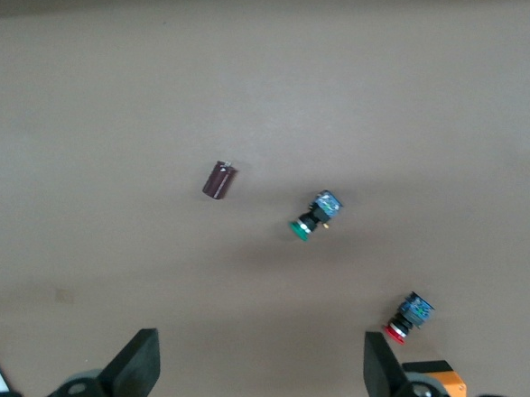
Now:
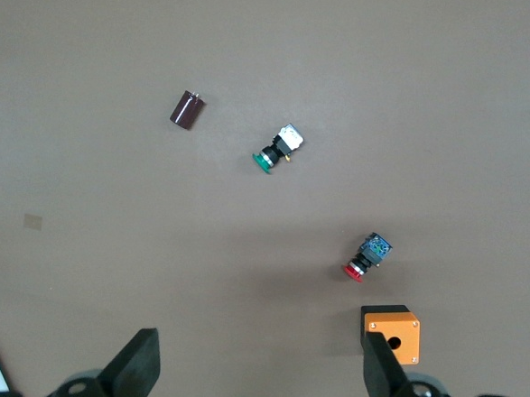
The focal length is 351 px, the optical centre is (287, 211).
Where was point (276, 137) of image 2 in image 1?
[314, 205]
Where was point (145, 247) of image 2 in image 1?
[182, 317]
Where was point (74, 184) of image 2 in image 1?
[105, 258]
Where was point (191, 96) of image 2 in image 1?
[224, 166]
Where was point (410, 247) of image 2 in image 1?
[450, 304]
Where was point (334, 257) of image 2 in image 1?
[374, 317]
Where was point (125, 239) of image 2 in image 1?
[161, 310]
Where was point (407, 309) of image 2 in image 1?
[450, 367]
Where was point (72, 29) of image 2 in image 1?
[95, 101]
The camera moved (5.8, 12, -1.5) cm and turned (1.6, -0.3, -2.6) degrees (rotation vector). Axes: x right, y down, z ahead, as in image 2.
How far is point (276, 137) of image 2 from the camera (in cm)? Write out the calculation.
Match in image 1: (314, 205)
Lens distortion: small
Corrected for the turn = (314, 205) rotated by (-1.6, 0.3, 2.6) degrees = (316, 216)
Parallax in y = 216 - 137 = 79 px
Pixels from centre = 216 - 211 = 5 px
Depth = (focal length * move down - pixels from centre * move ahead) / parallax = (351 * 12 - 5 * (-1.5)) / 79 = (4212 - (-7.5)) / 79 = 4219.5 / 79 = 53.4 cm
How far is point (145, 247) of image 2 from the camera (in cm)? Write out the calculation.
Match in image 1: (182, 317)
Lens distortion: small
Corrected for the turn = (182, 317) rotated by (-1.6, 0.3, 2.6) degrees = (178, 323)
Parallax in y = 323 - 247 = 76 px
Pixels from centre = 323 - 211 = 112 px
Depth = (focal length * move down - pixels from centre * move ahead) / parallax = (351 * 12 - 112 * (-1.5)) / 76 = (4212 - (-168)) / 76 = 4380 / 76 = 57.6 cm
